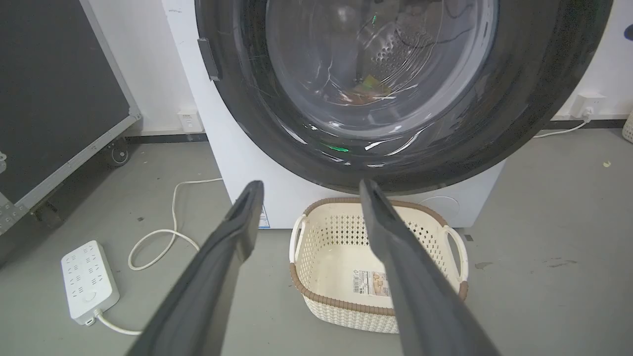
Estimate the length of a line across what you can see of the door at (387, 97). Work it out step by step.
Physical size ≈ 51.4 cm
Edge pixels: (221, 97), (567, 97)
Size in pixels = 567 − 221 = 346 px
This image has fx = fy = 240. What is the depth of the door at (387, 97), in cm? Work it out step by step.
Distance from the camera = focal length × physical size / size in pixels = 240 × 51.4 / 346 = 35.7 cm
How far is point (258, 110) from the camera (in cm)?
41.8
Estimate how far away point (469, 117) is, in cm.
39.3
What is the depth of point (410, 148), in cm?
43.5
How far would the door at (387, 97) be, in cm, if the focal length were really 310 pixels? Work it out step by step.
Distance from the camera = focal length × physical size / size in pixels = 310 × 51.4 / 346 = 46.1 cm
